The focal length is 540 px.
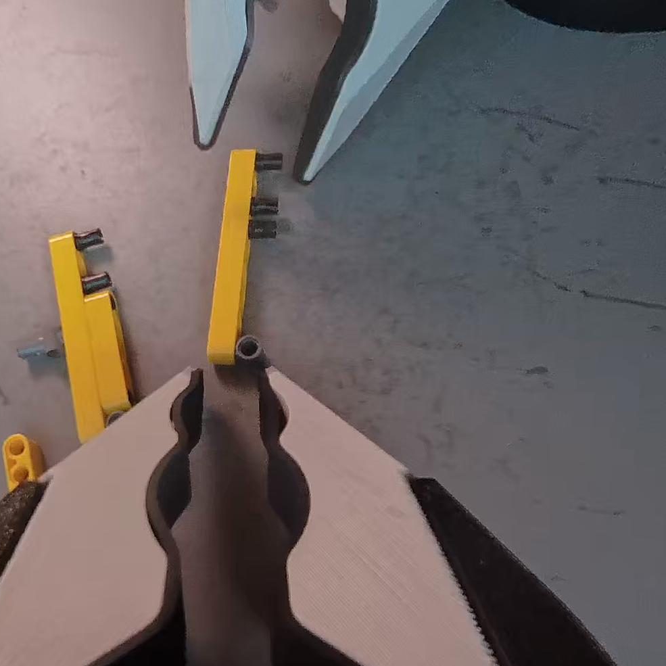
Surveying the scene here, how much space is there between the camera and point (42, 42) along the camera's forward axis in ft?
0.69

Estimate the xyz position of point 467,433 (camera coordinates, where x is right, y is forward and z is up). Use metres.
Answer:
(0.034, 0.152, -0.029)

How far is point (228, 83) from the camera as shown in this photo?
153mm

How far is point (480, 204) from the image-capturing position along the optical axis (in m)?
0.18

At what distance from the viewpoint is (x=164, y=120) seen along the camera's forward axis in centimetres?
19.5

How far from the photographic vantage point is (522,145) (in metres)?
0.19

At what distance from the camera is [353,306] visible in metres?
0.17

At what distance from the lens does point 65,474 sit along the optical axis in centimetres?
8.7

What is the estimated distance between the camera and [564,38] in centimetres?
20.8

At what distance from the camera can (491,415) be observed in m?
0.15

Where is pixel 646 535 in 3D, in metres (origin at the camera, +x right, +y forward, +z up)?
(0.075, 0.143, -0.052)
